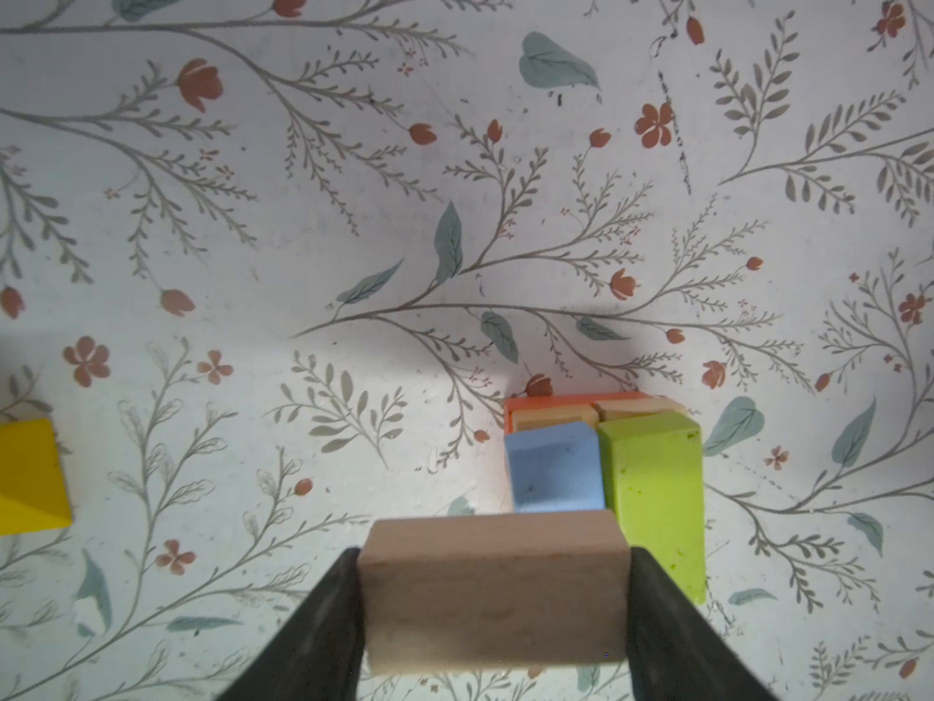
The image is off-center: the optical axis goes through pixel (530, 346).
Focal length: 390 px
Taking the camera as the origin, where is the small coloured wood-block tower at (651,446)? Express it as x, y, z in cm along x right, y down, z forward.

(4.8, 3.0, 12.5)

